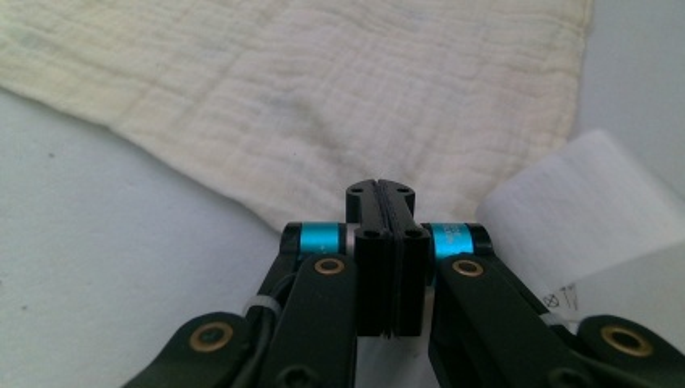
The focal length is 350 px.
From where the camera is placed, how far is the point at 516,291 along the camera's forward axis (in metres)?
0.06

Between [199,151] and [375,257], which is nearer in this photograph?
[375,257]

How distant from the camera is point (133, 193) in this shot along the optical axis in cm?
12.3

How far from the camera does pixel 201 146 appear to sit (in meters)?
0.13

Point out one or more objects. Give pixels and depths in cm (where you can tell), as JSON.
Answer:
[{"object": "cloth", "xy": [323, 97], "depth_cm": 14.4}, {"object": "label", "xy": [582, 210]}]

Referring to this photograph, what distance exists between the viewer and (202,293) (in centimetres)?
10.7

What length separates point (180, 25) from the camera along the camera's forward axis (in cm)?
16.6

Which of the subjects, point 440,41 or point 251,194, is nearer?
point 251,194

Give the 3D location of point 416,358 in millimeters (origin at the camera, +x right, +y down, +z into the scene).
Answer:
(20, 46, 97)

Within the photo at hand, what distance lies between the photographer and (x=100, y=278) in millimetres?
109

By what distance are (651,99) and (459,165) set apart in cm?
9.3

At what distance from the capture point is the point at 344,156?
131 millimetres

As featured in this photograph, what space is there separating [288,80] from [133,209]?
0.08 m

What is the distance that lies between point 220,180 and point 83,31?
11.2cm

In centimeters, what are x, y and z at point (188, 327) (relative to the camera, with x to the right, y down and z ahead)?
(-2.6, 2.2, 5.9)

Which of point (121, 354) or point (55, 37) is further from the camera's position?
point (55, 37)

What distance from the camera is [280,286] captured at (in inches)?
2.87

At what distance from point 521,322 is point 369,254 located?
0.104 ft
